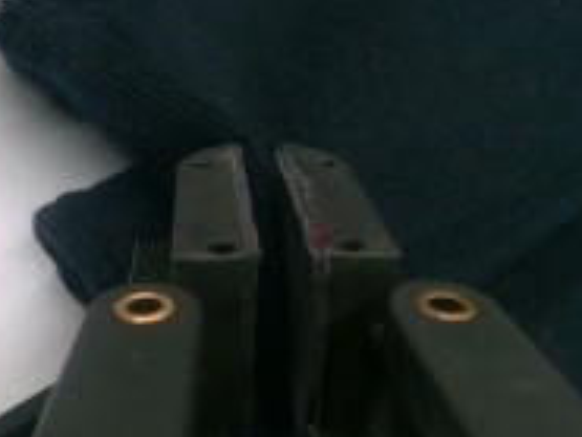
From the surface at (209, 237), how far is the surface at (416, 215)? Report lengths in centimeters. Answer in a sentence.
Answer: Measured point to point, the surface at (209, 237) and the surface at (416, 215) are 8.7 centimeters apart.
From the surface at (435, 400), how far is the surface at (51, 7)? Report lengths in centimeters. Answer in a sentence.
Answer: Measured point to point, the surface at (435, 400) and the surface at (51, 7) are 11.2 centimeters apart.
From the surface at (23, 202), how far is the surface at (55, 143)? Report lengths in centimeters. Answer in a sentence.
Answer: Measured point to point, the surface at (23, 202) and the surface at (55, 143) are 1.7 centimeters apart.
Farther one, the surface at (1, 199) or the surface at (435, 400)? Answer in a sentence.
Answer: Checking the surface at (1, 199) against the surface at (435, 400), the farther from the camera turns out to be the surface at (1, 199).
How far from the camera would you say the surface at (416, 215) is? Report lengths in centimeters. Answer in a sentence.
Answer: The z-distance from the camera to the surface at (416, 215) is 16.5 centimeters.
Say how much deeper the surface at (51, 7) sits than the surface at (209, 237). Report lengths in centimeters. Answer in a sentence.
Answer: With the surface at (209, 237) set to zero depth, the surface at (51, 7) sits at 4.9 centimeters.
